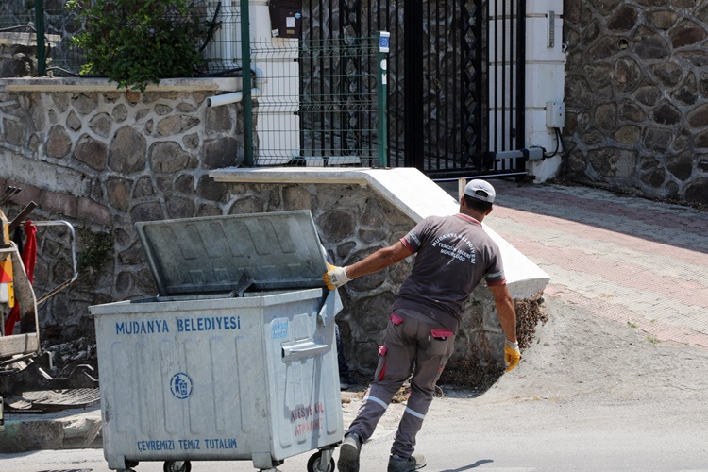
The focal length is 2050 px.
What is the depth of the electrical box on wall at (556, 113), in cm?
2492.2
